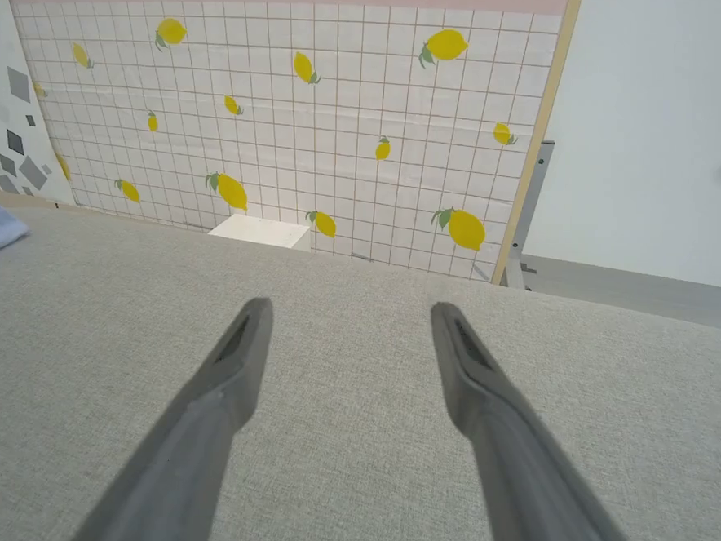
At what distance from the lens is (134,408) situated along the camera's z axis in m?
0.26

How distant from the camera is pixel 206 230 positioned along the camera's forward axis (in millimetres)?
1103

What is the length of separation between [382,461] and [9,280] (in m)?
0.40

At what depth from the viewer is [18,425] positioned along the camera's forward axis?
0.24 m

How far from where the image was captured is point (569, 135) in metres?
0.94

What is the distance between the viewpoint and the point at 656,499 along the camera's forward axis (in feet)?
0.79

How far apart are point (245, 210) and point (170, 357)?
0.80 metres

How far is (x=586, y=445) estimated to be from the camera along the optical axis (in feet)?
0.88

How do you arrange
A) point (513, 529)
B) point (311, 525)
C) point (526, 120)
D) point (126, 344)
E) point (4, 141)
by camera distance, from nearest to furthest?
1. point (513, 529)
2. point (311, 525)
3. point (126, 344)
4. point (526, 120)
5. point (4, 141)

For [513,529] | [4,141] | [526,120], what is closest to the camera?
[513,529]

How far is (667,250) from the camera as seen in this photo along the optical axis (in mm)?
1016

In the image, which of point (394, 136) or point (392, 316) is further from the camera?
point (394, 136)

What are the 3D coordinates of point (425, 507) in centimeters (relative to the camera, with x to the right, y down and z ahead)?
(3.6, 13.2, 22.4)

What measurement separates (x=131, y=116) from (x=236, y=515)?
3.526ft

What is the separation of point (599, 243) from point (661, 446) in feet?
2.94

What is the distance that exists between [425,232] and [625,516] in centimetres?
75.7

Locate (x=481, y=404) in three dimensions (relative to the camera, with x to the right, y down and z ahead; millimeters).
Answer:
(23, 26, 78)

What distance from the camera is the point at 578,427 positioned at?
0.28 meters

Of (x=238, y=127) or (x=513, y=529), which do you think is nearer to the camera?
(x=513, y=529)

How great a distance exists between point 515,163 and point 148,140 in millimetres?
893

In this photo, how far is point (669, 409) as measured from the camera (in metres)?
0.30

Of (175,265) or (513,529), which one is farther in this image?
(175,265)

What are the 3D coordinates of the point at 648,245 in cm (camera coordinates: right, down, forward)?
(71.2, -6.3, 102.3)
